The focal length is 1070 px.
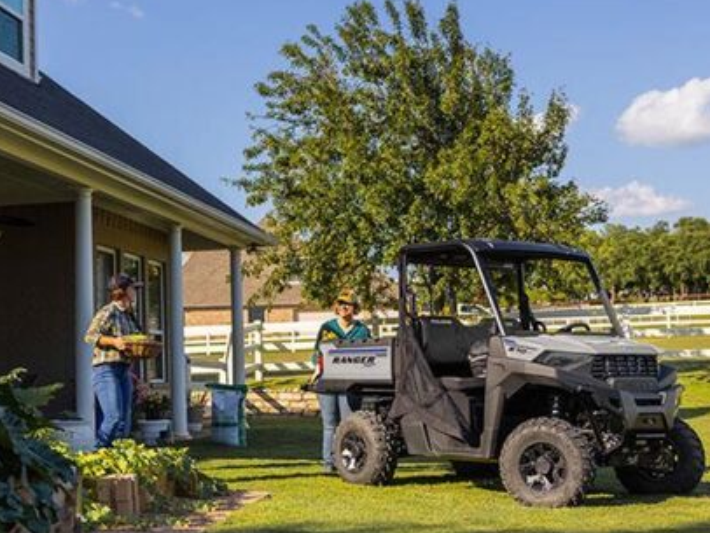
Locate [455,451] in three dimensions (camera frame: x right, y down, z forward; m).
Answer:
(0.78, 1.44, 8.30)

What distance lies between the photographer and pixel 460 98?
2276 centimetres

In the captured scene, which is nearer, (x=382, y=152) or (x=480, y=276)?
(x=480, y=276)

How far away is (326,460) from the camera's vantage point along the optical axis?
984 centimetres

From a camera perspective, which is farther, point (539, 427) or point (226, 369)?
point (226, 369)

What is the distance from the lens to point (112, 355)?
9.10m

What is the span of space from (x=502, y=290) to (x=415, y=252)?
780 millimetres

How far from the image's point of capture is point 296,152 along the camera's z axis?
76.9 feet

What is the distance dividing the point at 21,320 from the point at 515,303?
25.0 feet

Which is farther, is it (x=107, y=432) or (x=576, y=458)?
(x=107, y=432)

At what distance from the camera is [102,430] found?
29.5 feet

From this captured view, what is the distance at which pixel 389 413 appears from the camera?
9022 mm

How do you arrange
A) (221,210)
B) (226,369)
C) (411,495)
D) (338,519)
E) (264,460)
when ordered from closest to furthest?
(338,519) < (411,495) < (264,460) < (221,210) < (226,369)

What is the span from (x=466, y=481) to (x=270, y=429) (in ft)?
22.5

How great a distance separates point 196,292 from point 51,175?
145 feet

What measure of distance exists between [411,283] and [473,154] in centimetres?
1239

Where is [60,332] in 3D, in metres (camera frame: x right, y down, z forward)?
(-3.84, 0.86, 13.88)

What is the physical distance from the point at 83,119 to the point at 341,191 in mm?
8816

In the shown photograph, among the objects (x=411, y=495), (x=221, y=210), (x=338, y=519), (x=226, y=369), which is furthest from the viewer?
(x=226, y=369)

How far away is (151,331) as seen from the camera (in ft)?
57.8

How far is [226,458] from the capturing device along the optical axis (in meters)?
11.6

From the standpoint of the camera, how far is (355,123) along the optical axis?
75.5ft

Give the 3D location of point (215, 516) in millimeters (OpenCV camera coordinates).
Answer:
(-939, 1690, 7191)
